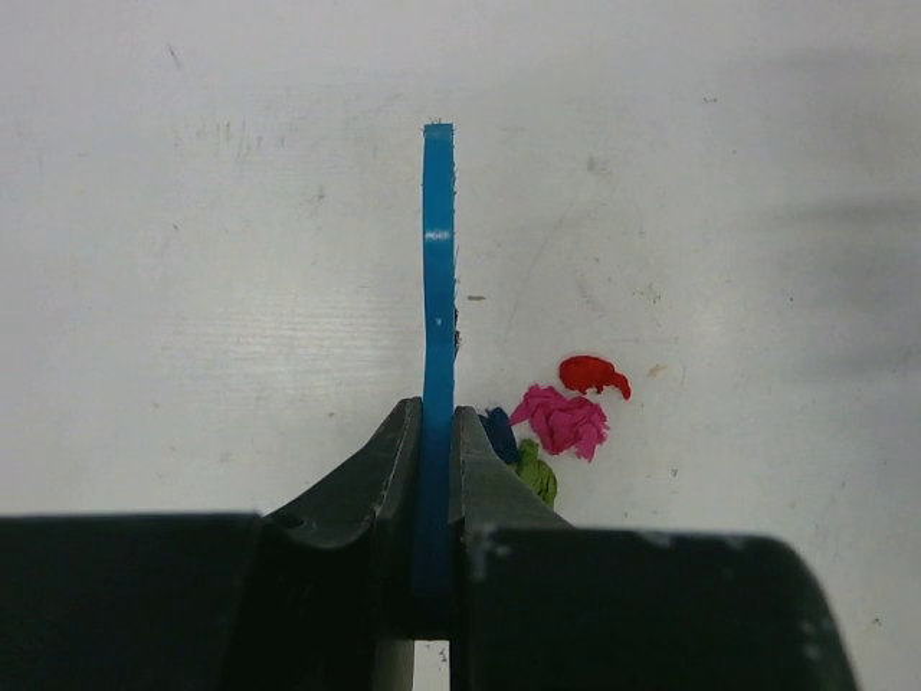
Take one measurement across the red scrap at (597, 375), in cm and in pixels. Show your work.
True size: about 4.8 cm
Endpoints: (559, 370), (627, 380)
Apparent size = sqrt((627 - 559)^2 + (380 - 370)^2) = 69 px
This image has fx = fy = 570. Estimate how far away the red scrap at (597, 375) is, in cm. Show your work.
Distance = focal length * true size / apparent size = 570 * 4.8 / 69 = 39.7 cm
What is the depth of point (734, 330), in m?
0.408
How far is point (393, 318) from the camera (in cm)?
38.0
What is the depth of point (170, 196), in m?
0.367
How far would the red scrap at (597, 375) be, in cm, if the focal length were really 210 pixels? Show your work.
Distance = focal length * true size / apparent size = 210 * 4.8 / 69 = 14.6 cm
